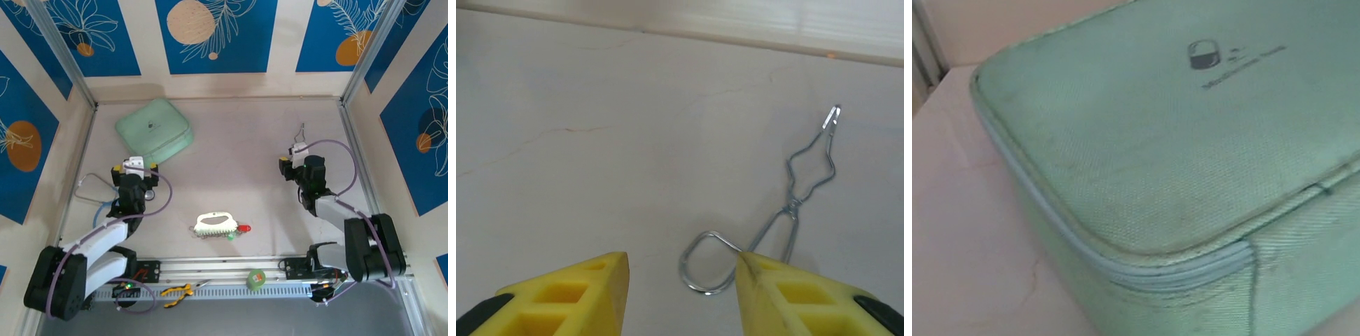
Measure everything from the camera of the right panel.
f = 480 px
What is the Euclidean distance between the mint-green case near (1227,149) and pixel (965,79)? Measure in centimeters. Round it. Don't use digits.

Thirty-nine centimetres.

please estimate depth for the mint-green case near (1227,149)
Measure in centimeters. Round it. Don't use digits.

Twenty centimetres.

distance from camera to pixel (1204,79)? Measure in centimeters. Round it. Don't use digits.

Twenty-five centimetres.

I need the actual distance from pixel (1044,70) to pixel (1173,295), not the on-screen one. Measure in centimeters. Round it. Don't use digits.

Seventeen centimetres.

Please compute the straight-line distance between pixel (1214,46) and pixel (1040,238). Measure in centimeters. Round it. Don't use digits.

Fifteen centimetres.

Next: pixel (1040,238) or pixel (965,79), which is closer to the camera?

Pixel (1040,238).

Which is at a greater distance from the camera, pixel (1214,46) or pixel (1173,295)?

Pixel (1214,46).

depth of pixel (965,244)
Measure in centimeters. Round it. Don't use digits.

Thirty-one centimetres.

